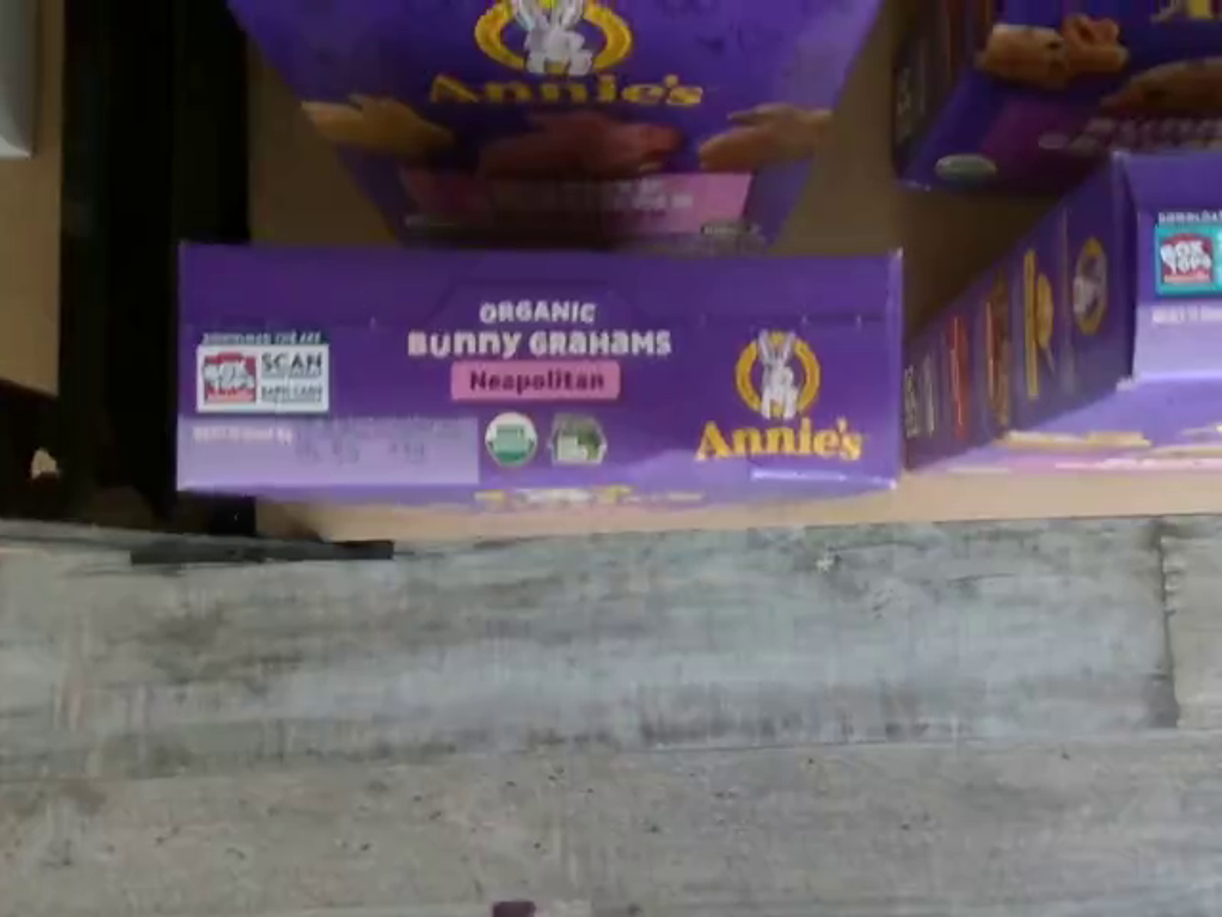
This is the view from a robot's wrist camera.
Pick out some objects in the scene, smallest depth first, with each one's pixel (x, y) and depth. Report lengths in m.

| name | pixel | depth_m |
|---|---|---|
| purple cracker box | [487, 381] | 0.215 |
| purple cracker box | [1096, 344] | 0.231 |
| purple cracker box | [682, 125] | 0.299 |
| purple cracker box | [1032, 96] | 0.339 |

